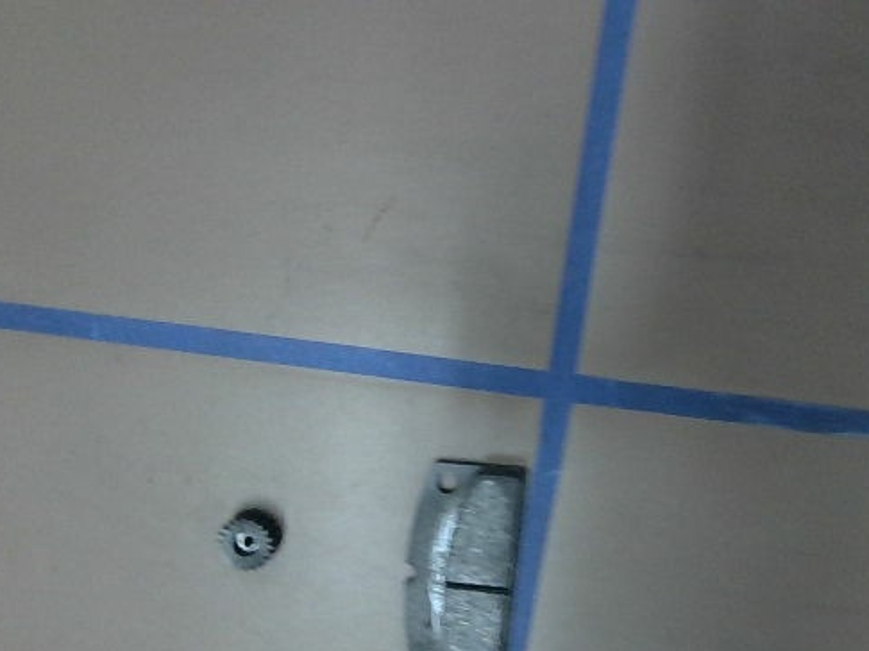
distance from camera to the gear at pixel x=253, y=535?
30.8 cm
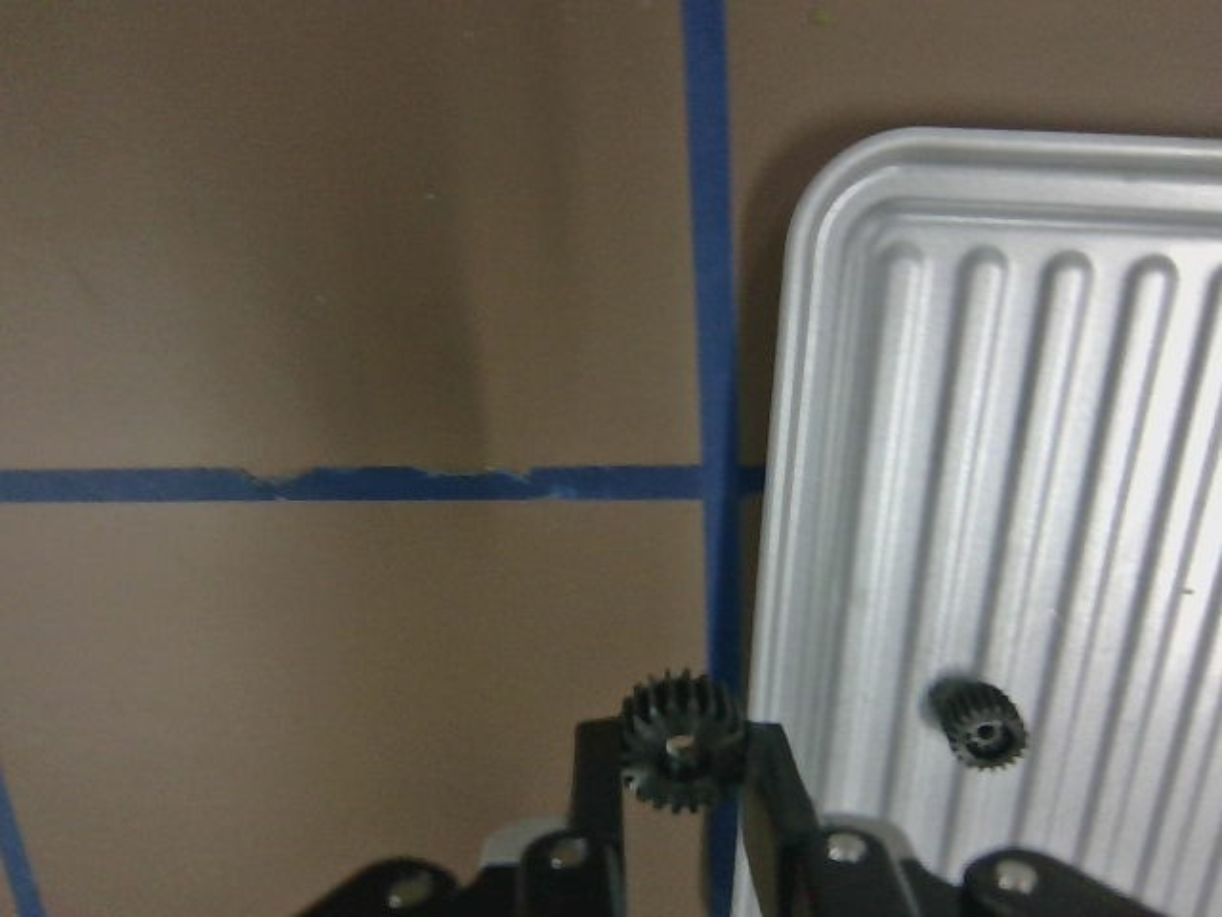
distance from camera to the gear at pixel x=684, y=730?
14.8 cm
